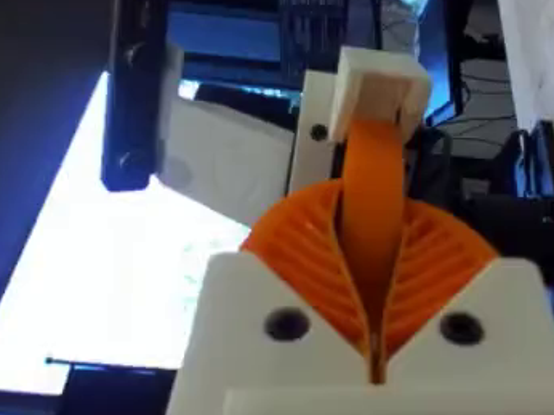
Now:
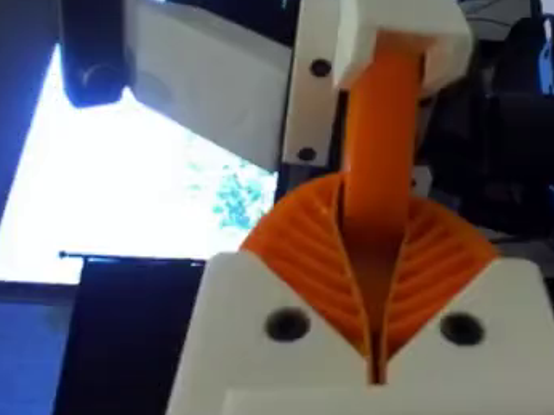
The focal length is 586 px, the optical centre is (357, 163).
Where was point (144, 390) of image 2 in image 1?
out of view
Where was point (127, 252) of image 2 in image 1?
[113, 360]
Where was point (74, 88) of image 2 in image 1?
[109, 173]
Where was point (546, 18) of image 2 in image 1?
[520, 133]
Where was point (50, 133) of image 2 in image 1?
[50, 237]
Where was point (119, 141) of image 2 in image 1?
[117, 247]
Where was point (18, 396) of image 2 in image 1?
out of view
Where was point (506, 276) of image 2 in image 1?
on the gripper
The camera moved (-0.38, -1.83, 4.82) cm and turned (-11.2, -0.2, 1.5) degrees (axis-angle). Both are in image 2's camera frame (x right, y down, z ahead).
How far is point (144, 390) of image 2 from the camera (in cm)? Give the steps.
In image 1: out of view, so can't triangulate
Depth by eye ≈ 161.6 cm
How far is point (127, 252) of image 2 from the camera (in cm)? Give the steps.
In image 1: (113, 360)
Lens distortion: small
With the camera's turn undone = (113, 360) rotated by (11.2, 0.2, -1.5) degrees = (130, 245)
Shift in y = 245 − 252 = -7 px, too small to triangulate
Depth by eye ≈ 225.3 cm
